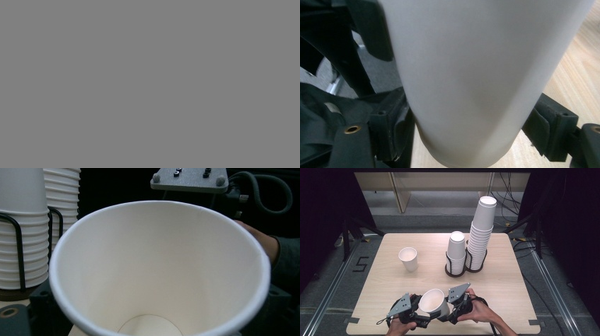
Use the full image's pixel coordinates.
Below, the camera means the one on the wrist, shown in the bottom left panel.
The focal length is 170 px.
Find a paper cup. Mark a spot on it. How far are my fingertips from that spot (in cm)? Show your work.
Where the fingertips would meet: at (149, 268), depth ≈ 11.4 cm
Paper cup: at (161, 277), depth ≈ 12.3 cm
Forward = object depth - fingertip depth = 12.3 - 11.4 = 0.9 cm
Right of the fingertips ≈ 0.9 cm
Down from the fingertips ≈ 0.7 cm
Straight-line distance = √(forward² + right² + down²) = √(0.9² + 0.9² + 0.7²) = 1.5 cm
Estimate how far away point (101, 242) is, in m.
0.096
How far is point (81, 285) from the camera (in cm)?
8.3
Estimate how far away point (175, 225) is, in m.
0.104
